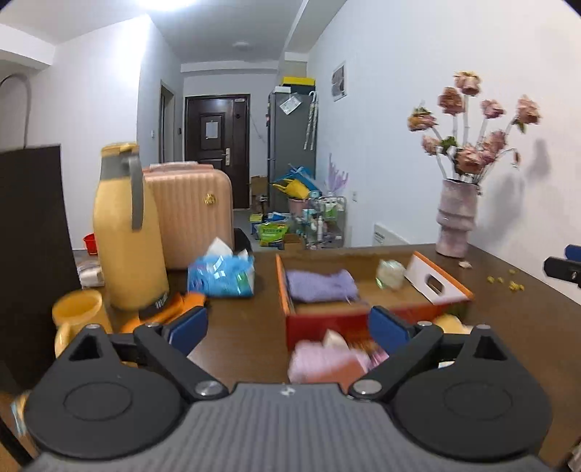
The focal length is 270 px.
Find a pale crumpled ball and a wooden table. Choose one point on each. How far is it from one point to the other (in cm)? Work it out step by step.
Pale crumpled ball: pixel (390, 274), depth ≈ 54.8 cm
Wooden table: pixel (508, 320), depth ≈ 41.1 cm
Gap in the image plane ≈ 25.8 cm
Depth gap = 54.8 - 41.1 = 13.7 cm
Straight-line distance = √(gap in the image plane² + depth gap²) = √(25.8² + 13.7²) = 29.2 cm
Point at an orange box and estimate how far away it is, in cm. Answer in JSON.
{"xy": [439, 281], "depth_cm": 48.6}
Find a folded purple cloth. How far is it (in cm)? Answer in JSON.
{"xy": [320, 285], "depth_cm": 51.8}
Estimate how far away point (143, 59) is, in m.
2.072
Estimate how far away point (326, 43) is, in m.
2.394
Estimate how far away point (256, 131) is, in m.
4.518
